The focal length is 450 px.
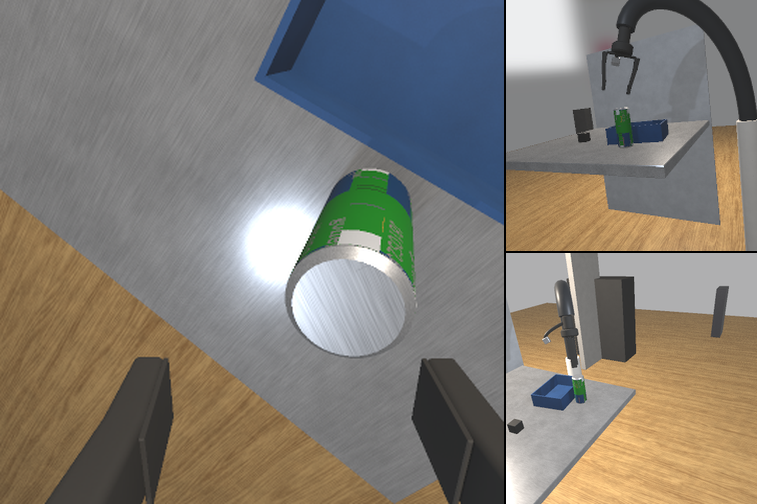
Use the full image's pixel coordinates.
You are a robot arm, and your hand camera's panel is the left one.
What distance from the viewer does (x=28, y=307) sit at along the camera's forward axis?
53.04 inches

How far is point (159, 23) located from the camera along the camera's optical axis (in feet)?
0.959

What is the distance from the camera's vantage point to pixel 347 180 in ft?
0.899

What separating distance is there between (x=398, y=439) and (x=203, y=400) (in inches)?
39.08

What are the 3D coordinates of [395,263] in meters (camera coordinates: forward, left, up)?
(0.174, -0.055, -0.005)

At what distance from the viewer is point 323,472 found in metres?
1.266

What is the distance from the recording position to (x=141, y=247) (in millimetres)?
368

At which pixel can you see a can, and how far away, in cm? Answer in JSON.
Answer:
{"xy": [357, 269], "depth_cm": 17.5}

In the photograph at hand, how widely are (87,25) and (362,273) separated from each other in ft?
0.847

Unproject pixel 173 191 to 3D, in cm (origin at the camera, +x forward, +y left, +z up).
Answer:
(33.9, 5.9, 4.5)

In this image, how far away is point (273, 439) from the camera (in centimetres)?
126.9

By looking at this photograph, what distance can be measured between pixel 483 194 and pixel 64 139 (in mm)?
292

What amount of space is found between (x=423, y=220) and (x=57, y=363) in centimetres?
137.7

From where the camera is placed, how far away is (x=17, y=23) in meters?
0.321

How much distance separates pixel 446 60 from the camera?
0.825ft
